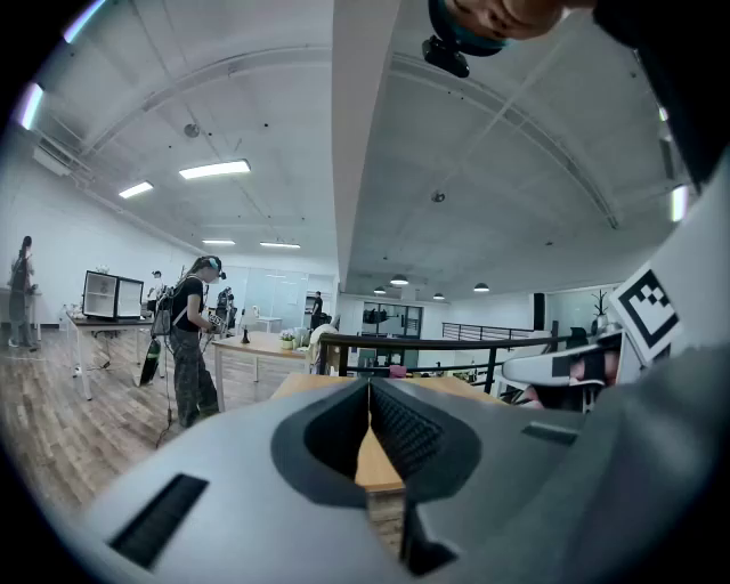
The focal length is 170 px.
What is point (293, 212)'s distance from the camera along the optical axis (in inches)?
161.38

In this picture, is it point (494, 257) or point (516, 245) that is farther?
point (494, 257)

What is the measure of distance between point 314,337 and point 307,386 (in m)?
0.405

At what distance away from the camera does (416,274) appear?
660.1 cm

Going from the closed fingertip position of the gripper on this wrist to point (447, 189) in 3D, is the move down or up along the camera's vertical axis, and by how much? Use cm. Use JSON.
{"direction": "up", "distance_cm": 192.1}

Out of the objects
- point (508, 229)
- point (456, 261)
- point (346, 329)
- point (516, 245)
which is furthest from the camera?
point (346, 329)

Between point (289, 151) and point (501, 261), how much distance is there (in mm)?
6505

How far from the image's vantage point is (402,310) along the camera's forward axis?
7.482 meters

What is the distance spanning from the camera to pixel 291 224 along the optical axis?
4.611m

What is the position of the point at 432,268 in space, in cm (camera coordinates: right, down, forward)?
(252.0, -88.3, 606.7)

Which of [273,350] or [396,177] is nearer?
[273,350]

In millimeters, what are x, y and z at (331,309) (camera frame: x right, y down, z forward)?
(-1076, 557, 5412)

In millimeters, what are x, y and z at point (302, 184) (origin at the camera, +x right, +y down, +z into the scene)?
(-1286, -2249, 3096)

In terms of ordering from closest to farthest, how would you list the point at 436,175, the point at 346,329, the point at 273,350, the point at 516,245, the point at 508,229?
the point at 273,350, the point at 436,175, the point at 508,229, the point at 516,245, the point at 346,329

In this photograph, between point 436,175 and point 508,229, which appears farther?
point 508,229

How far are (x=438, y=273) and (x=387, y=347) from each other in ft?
19.510

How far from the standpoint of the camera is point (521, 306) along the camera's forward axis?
174.62 inches

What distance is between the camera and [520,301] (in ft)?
14.780

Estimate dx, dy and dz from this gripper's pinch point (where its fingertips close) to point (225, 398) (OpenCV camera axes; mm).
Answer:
(-1640, 1193, 1369)

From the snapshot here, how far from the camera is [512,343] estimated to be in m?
1.348

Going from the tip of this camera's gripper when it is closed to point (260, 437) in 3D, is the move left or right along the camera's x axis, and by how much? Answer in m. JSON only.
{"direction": "left", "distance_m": 0.046}

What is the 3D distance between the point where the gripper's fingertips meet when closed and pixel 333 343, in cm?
112.4

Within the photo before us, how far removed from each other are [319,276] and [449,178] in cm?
454.7

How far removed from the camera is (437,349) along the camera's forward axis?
1.268m

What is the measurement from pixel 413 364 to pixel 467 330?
113.57 inches

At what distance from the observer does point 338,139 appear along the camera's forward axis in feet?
2.650

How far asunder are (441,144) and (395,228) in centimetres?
239.1
